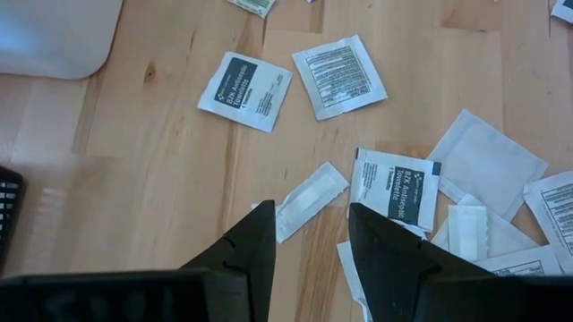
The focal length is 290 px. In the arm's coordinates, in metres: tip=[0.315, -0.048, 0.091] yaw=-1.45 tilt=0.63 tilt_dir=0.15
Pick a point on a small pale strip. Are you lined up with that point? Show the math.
Small pale strip: pixel (308, 199)
Going straight down, the gripper lands at: (307, 228)
Gap right in the image ≈ 0.000 m
Gap up in the image ≈ 0.019 m
Image right, in the arm's axes = (cos(yaw), sin(yaw)) = (cos(-1.45), sin(-1.45)) = (0.121, -0.993)
Image up, in the arm's axes = (-sin(yaw), cos(yaw)) = (0.993, 0.121)
Move = gap right × image right + gap up × image up = 0.000 × (0.121, -0.993) + 0.019 × (0.993, 0.121) = (0.019, 0.002) m
Goal = tip + move = (0.315, -0.048) + (0.019, 0.002) = (0.334, -0.046) m
Length of the move = √(0.019² + 0.002²) = 0.019 m
Lined up (within 0.02 m)? 0.019 < 0.02, so yes
